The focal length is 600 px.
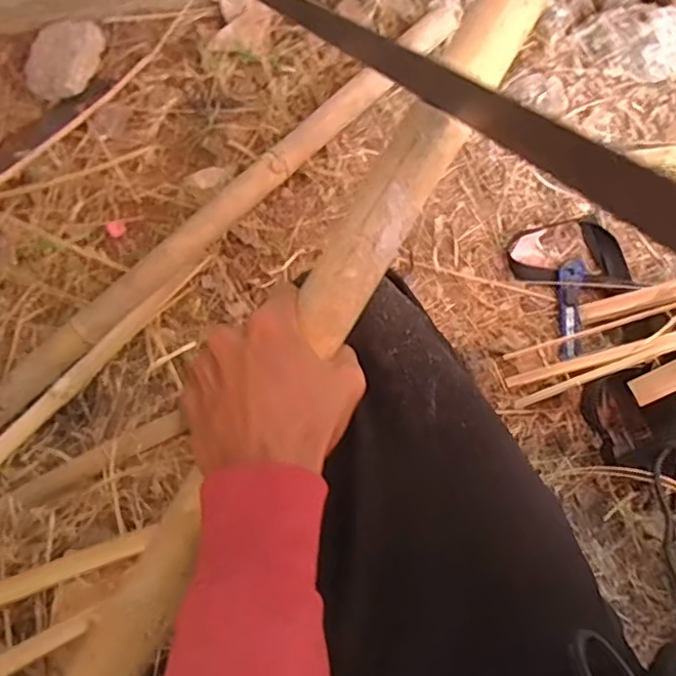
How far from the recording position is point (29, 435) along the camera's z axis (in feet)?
2.27

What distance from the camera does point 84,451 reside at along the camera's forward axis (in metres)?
0.69

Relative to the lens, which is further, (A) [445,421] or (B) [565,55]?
(B) [565,55]

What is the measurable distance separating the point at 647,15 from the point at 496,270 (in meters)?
0.38

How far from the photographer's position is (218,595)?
0.24 metres

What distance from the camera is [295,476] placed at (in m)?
0.29

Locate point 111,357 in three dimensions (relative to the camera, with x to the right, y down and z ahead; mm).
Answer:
(-273, 24, 720)

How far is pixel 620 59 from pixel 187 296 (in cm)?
64.0

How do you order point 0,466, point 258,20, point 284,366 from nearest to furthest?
point 284,366 → point 0,466 → point 258,20

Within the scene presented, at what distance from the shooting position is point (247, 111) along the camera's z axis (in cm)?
80.6

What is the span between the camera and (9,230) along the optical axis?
741mm

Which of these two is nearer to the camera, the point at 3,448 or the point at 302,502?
the point at 302,502

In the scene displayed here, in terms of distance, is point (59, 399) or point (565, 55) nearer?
point (59, 399)

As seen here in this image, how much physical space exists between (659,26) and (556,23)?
0.415 ft

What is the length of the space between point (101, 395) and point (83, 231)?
8.30 inches

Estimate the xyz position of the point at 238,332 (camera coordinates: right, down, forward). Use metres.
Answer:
(-0.054, -0.003, 0.324)

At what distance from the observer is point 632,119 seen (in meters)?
0.79

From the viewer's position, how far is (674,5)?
78.6cm

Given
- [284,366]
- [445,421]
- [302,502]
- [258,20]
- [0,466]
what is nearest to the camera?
[302,502]

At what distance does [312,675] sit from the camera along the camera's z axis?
0.800 feet

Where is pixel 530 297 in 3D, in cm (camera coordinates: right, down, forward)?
(24.1, -5.1, 75.2)

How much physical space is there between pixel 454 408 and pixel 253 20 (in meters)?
0.70

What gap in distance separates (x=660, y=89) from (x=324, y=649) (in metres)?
0.83
